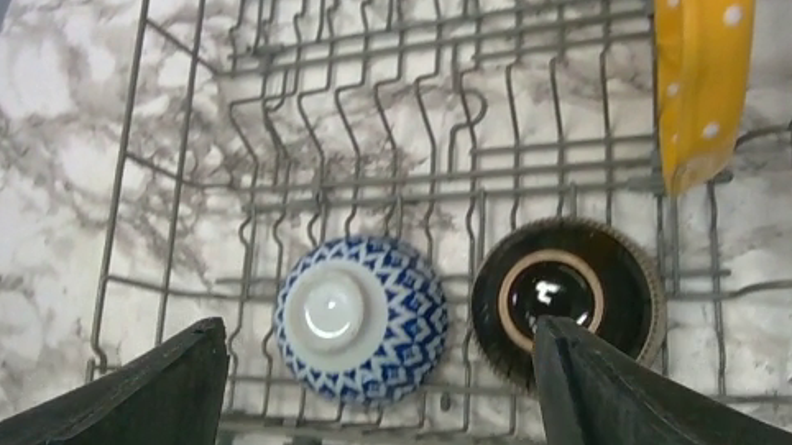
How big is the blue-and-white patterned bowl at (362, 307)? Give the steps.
True span ≈ 10.8 cm
Edge pixels: (275, 319), (447, 319)
Span in the image = 447 − 275 = 172 px
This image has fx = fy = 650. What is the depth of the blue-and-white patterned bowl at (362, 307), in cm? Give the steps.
Depth = focal length × true span ÷ span in the image = 650 × 10.8 ÷ 172 = 40.8 cm
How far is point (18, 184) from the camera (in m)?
0.606
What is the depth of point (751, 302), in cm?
36.2
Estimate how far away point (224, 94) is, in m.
0.533
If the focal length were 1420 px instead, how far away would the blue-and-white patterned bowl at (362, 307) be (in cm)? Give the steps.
Depth = focal length × true span ÷ span in the image = 1420 × 10.8 ÷ 172 = 89.2 cm
